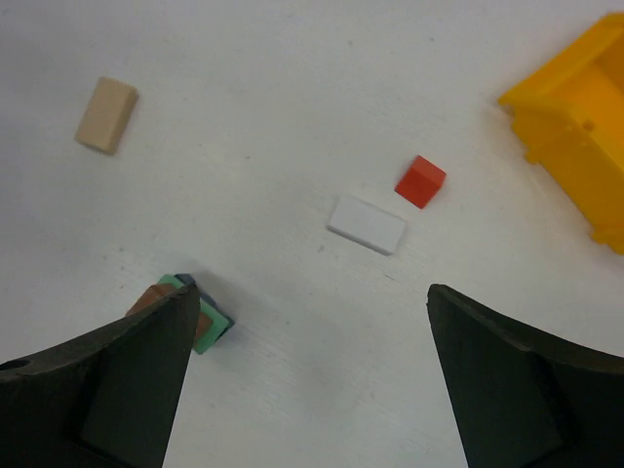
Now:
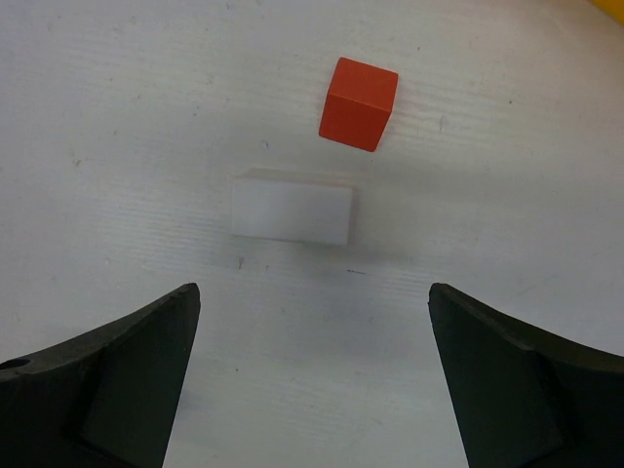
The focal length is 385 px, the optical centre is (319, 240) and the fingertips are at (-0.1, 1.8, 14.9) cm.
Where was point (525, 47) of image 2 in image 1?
[514, 184]
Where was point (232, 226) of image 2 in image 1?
[329, 220]
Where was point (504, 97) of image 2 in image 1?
[499, 205]
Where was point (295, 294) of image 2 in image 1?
[347, 280]
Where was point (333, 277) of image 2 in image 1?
[375, 277]
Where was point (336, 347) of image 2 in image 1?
[361, 327]
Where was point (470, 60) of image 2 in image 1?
[485, 181]
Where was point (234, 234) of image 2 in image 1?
[328, 225]
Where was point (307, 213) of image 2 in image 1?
[376, 227]
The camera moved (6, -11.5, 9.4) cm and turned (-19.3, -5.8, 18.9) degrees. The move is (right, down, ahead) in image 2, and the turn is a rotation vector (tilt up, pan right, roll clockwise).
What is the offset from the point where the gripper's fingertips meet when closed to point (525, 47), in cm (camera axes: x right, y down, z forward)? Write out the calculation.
In image 1: (514, 184)
Lens distortion: small
Without the rotation = (514, 184) rotated by (19.3, 5.8, -18.9) degrees = (541, -53)
Shift in y = -53 - 47 = -100 px
Pixels from centre = -53 - 240 = -293 px
Depth = (focal length * move down - pixels from centre * move ahead) / shift = (385 * (-11.5) - (-293) * 9.4) / (-100) = (-4427.5 - (-2754.2)) / (-100) = -1673.3 / (-100) = 16.7 cm
Right of the camera ~ 9.0 cm
Down from the camera ~ -8.5 cm
Offset = (right, down, depth) - fingertips = (9.0, -8.5, 16.7) - (-0.1, 1.8, 14.9) = (9.1, -10.3, 1.8) cm
Would the fingertips close on that exact spot? no
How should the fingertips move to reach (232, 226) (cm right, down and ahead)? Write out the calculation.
In image 1: (329, 220)
Lens distortion: small
Without the rotation = (329, 220) rotated by (19.3, 5.8, -18.9) degrees = (340, 75)
Shift in y = 75 - 226 = -151 px
Pixels from centre = 75 - 240 = -165 px
Depth = (focal length * move down - pixels from centre * move ahead) / shift = (385 * (-11.5) - (-165) * 9.4) / (-151) = (-4427.5 - (-1551)) / (-151) = -2876.5 / (-151) = 19.0 cm
Right of the camera = (x - centre x) * depth / focal length = (232 - 319) * 19.0 / 385 = -4.3 cm
Down from the camera = (y - centre y) * depth / focal length = (226 - 240) * 19.0 / 385 = -0.7 cm
Offset = (right, down, depth) - fingertips = (-4.3, -0.7, 19.0) - (-0.1, 1.8, 14.9) = (-4.2, -2.5, 4.1) cm
Would the fingertips close on that exact spot? no
